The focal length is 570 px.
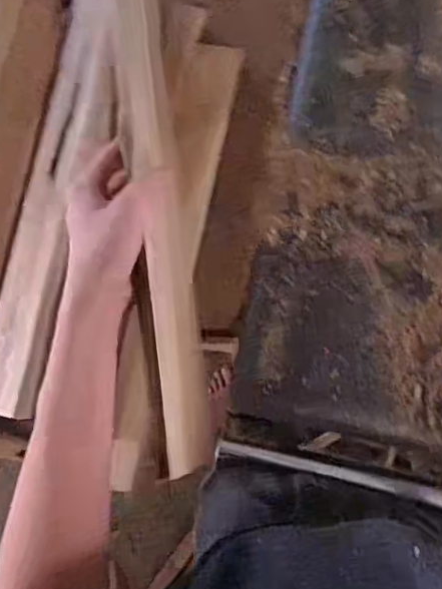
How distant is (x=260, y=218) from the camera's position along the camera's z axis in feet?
1.976

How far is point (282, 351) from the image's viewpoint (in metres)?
0.591

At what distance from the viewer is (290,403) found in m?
0.585

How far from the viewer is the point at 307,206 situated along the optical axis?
1.967ft

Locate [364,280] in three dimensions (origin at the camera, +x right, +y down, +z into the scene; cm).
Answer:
(14.9, -1.4, 59.0)

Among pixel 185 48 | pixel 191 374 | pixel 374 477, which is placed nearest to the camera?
pixel 191 374

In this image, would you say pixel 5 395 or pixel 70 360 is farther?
pixel 5 395

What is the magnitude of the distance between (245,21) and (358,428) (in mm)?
457

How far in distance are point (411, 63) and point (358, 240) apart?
0.657 feet

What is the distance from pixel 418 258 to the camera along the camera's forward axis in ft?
1.941

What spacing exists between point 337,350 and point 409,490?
0.503 feet

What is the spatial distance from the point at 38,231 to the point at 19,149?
3.64 inches

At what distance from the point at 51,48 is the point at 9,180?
0.470 feet

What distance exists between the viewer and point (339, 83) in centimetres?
60.8

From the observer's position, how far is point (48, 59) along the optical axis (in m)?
0.587

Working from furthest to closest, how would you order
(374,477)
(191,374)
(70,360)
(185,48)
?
(185,48) > (374,477) > (191,374) > (70,360)

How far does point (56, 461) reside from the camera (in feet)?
1.220

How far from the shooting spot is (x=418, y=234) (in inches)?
23.35

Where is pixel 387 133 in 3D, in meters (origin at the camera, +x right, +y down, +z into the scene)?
(0.175, -0.169, 0.602)

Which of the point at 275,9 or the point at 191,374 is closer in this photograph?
the point at 191,374

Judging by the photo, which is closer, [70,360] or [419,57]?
[70,360]

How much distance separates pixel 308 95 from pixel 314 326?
24.8 cm

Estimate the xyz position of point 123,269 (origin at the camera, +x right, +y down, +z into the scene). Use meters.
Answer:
(-0.070, -0.017, 0.411)
